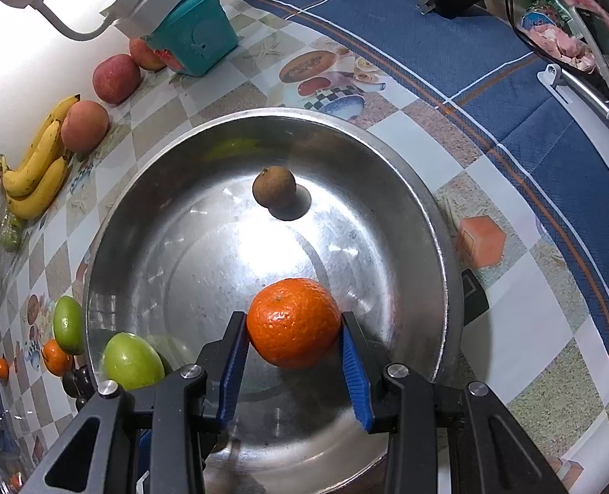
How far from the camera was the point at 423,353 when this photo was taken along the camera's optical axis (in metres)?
0.106

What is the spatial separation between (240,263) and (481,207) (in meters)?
0.148

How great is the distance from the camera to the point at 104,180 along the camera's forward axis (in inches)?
9.40

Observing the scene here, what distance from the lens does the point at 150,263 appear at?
0.185m

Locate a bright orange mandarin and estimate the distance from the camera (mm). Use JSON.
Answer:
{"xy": [294, 322], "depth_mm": 102}

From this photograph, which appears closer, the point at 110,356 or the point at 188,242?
the point at 110,356

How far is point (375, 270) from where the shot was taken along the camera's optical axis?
0.466 ft

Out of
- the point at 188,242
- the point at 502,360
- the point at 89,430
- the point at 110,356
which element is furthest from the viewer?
the point at 188,242

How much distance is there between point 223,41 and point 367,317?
299 millimetres

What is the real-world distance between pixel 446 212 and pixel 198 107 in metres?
0.227

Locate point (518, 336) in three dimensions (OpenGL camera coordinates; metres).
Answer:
(0.115, -0.047, -0.110)

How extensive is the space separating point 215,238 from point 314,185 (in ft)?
0.239

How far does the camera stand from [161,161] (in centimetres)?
17.3

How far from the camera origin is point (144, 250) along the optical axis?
0.186 metres

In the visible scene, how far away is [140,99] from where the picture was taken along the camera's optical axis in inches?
10.77

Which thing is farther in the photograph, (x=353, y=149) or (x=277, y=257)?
(x=277, y=257)

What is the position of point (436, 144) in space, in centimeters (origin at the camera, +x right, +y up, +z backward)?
(8.4, 6.4, -15.3)

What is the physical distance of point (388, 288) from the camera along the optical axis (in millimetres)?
136
